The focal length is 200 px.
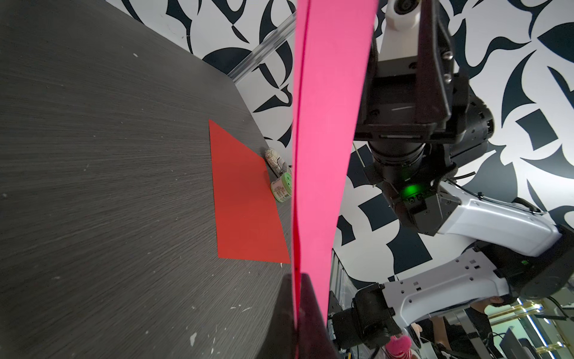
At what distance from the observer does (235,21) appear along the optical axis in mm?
609

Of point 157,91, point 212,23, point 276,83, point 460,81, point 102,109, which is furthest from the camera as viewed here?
point 276,83

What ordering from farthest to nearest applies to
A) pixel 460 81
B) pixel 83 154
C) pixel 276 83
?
pixel 276 83
pixel 83 154
pixel 460 81

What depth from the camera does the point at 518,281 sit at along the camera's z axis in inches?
12.00

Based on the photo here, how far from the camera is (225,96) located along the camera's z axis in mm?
645

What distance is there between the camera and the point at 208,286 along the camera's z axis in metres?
0.261

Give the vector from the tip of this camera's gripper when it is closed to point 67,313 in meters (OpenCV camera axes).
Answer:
(-0.168, 0.047, 0.054)

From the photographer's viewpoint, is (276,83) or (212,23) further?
(276,83)

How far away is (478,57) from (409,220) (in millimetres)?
671

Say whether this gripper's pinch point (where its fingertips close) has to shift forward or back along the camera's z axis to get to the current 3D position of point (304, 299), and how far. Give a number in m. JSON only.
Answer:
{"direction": "back", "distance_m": 0.021}

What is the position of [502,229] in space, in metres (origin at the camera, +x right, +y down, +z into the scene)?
(0.283, 0.070, 0.268)

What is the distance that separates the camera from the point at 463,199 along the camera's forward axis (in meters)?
0.250

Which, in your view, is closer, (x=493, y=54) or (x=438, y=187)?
(x=438, y=187)

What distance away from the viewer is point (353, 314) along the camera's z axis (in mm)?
424

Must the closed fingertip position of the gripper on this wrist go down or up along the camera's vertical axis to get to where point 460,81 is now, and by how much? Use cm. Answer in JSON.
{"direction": "up", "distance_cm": 11.7}

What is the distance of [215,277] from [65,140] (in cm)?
22.0

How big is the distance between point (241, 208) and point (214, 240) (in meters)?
0.111

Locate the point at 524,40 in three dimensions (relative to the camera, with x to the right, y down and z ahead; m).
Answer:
(0.669, -0.358, 0.572)

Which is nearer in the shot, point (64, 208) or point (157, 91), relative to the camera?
point (64, 208)

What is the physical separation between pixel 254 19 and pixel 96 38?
467 mm

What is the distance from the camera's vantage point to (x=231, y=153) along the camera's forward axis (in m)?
0.493

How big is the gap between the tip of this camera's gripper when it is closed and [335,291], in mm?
627

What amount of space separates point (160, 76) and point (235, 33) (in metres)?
0.352

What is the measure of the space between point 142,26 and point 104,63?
0.201 metres

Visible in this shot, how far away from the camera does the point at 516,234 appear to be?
0.891 ft

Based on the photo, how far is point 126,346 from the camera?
16.8 cm

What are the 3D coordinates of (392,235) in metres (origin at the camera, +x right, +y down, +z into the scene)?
(0.373, 0.216, 0.743)
